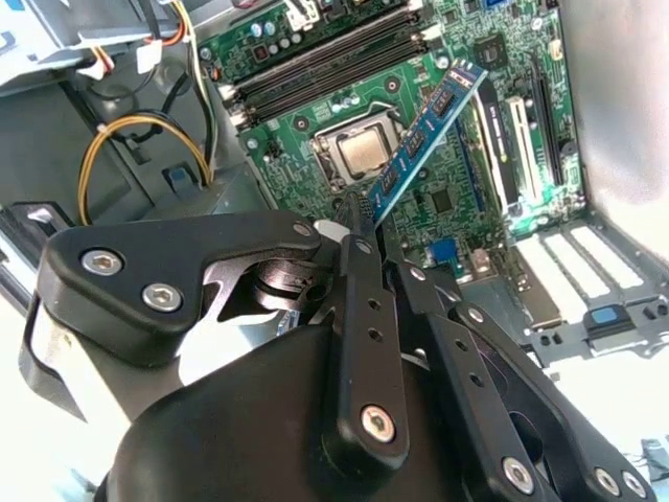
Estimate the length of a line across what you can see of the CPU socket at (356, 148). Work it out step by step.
Actual size ~ 7.1 cm
Endpoints: (321, 166), (401, 126)
Size in the image = sqrt((401 - 321)**2 + (166 - 126)**2) = 89 px
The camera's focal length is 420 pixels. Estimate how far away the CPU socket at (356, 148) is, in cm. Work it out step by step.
Depth = focal length * actual size / size in the image = 420 * 7.1 / 89 = 33.5 cm
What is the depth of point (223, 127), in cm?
33.9
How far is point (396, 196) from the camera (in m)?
0.16
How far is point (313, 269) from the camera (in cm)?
11.7
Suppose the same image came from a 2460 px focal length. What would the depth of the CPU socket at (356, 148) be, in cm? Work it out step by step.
Depth = focal length * actual size / size in the image = 2460 * 7.1 / 89 = 196.2 cm
